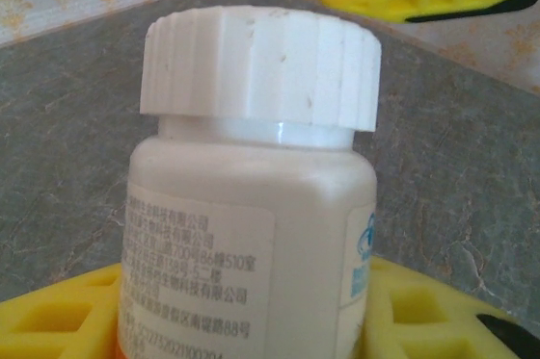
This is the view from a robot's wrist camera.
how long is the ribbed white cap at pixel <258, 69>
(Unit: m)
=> 0.040 m.
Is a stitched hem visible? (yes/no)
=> No.
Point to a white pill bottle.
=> <252, 219>
